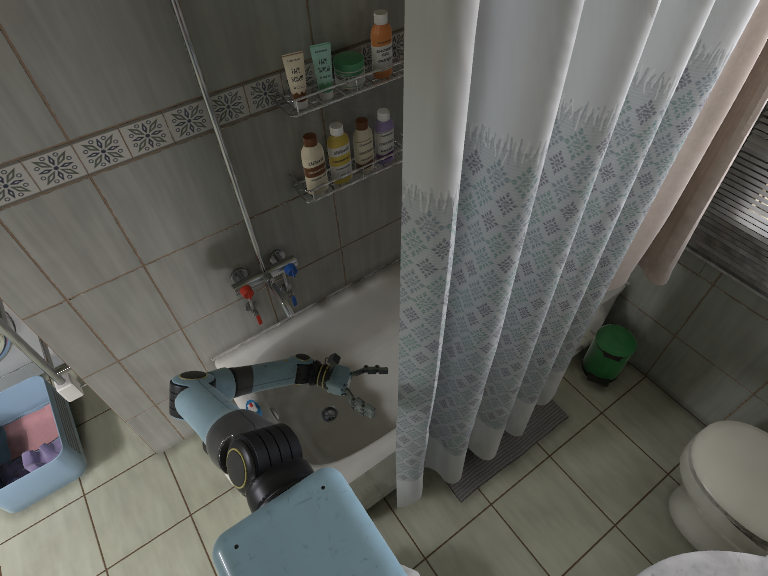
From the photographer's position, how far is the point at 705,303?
1858mm

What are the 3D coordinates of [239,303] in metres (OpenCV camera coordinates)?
(-0.538, 0.058, 1.833)

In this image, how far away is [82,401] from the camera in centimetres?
230.3

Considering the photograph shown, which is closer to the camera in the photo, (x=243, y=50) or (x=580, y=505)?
(x=243, y=50)

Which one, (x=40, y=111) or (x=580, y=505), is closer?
(x=40, y=111)

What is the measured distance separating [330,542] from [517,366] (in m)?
0.88

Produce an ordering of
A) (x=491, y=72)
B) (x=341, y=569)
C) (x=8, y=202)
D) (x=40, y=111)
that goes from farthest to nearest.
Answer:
(x=8, y=202) > (x=40, y=111) > (x=491, y=72) > (x=341, y=569)

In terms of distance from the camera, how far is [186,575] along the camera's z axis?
1827 mm

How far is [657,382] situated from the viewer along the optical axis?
2.25 m

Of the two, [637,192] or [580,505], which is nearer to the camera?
[637,192]

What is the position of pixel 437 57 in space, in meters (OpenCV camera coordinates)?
(0.059, -0.254, 0.542)

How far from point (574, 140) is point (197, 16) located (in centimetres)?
90.4

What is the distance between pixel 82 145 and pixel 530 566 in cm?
196.5

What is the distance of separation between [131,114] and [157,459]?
59.80 inches

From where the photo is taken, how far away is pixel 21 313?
1.35 m

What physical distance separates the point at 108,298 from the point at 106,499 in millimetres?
1030

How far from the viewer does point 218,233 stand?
1.58m

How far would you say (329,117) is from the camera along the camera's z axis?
1.55 meters

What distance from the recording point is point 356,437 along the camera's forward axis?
81.38 inches

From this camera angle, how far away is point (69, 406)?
7.507 feet

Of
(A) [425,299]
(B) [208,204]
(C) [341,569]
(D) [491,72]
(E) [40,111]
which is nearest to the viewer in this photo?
(C) [341,569]

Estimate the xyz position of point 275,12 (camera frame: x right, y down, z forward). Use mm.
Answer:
(-275, -699, 1248)

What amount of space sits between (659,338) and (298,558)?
196.7 cm
